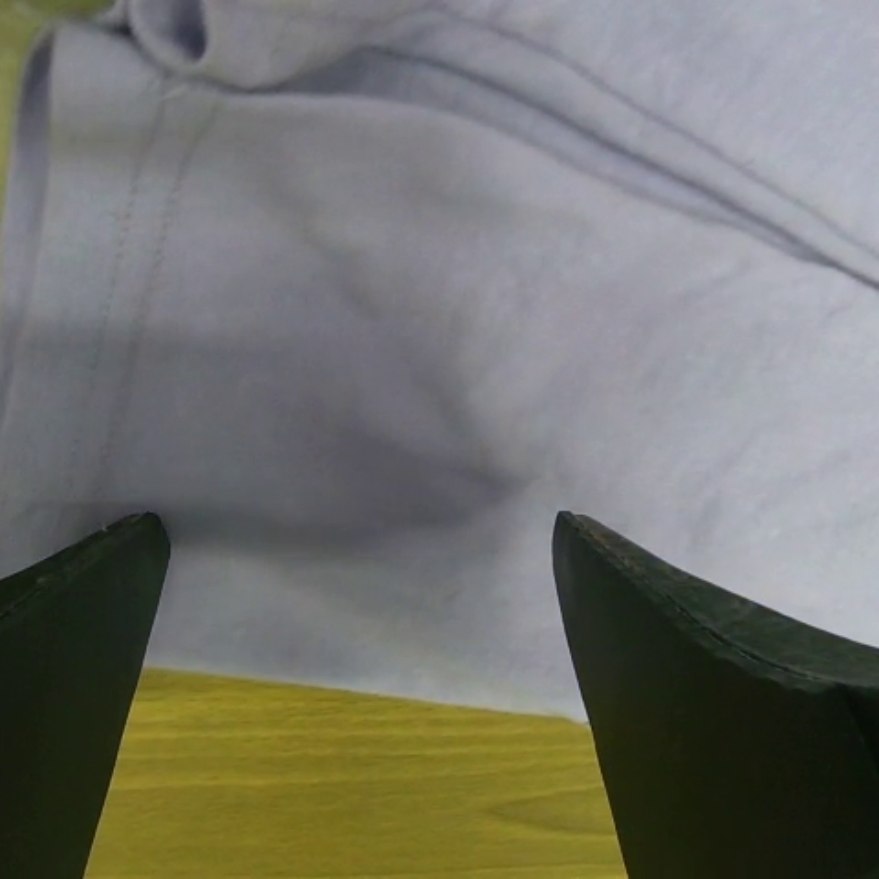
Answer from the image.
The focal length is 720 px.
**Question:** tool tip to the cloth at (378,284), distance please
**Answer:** 5.0 centimetres from the fingertips.

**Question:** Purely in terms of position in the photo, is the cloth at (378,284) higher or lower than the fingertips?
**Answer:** The cloth at (378,284) is higher in the photo.

